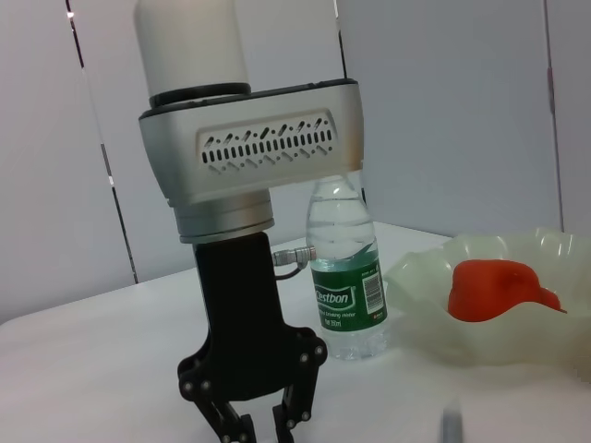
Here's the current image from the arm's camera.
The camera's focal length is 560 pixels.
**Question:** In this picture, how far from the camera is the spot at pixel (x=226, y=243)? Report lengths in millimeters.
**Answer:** About 294 millimeters

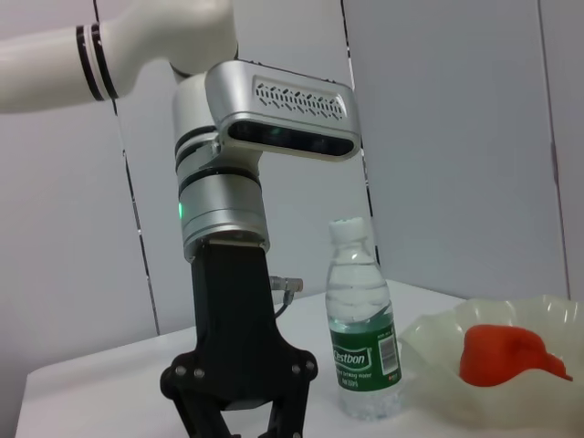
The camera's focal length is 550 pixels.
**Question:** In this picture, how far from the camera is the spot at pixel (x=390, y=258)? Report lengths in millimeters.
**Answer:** About 989 millimeters

